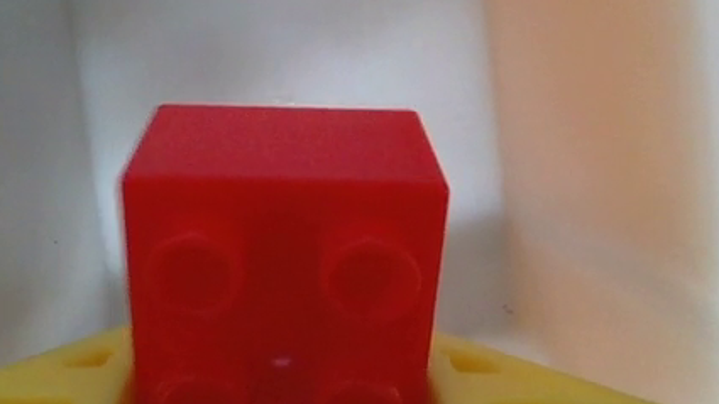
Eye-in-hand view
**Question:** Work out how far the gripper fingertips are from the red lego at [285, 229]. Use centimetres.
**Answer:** 3.8 centimetres

